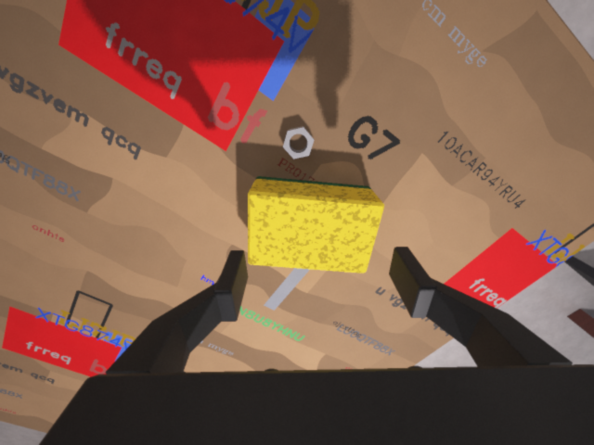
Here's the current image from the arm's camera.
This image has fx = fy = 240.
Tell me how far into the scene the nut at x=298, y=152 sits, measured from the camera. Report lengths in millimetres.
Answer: 173 millimetres
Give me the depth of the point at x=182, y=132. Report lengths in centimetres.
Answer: 17.4 centimetres
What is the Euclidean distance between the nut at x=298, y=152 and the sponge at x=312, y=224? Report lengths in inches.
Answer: 2.1 inches
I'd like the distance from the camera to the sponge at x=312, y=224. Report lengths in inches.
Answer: 6.5 inches
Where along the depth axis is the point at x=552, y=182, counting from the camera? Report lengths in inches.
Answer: 7.5 inches
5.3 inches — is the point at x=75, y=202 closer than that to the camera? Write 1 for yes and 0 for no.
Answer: 0
